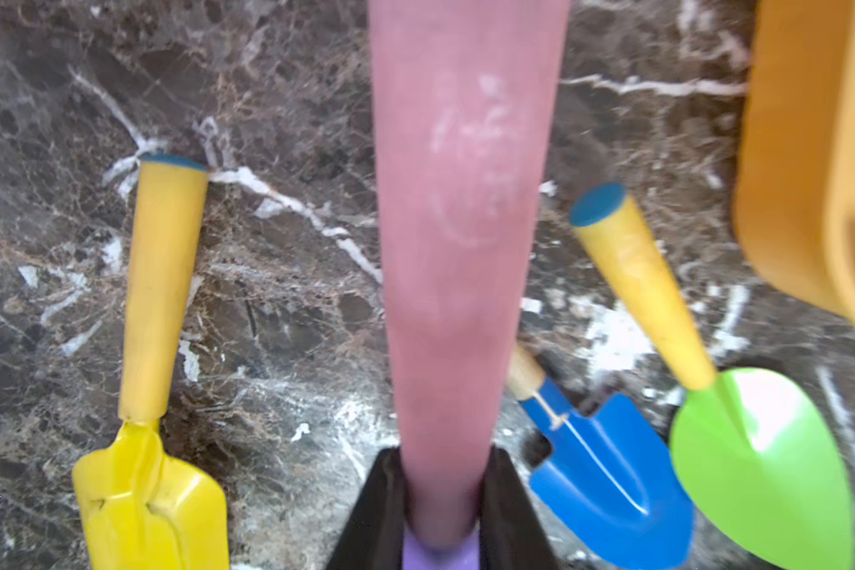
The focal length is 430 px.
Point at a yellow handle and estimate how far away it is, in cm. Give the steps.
Location: (171, 193)
Edge pixels: (139, 422), (176, 158)
Size in pixels = √((176 − 139)² + (422 − 158)²) = 267 px
Physical size ≈ 10.1 cm
Depth = focal length × physical size / size in pixels = 430 × 10.1 / 267 = 16.3 cm
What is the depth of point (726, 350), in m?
0.210
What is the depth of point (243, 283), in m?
0.198
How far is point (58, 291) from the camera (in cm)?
19.5
